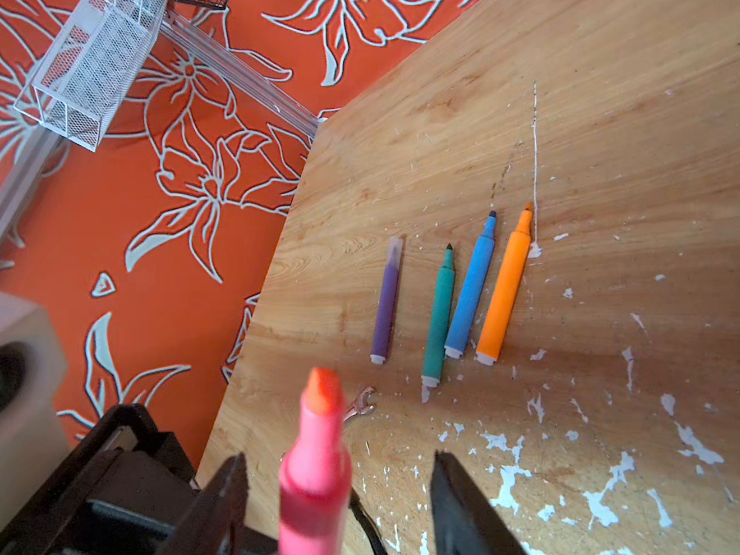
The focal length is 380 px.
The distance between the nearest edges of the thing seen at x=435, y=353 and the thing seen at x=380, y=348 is 62 millimeters.
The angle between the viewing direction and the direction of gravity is 57 degrees.
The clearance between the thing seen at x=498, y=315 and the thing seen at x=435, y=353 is 39 millimeters.
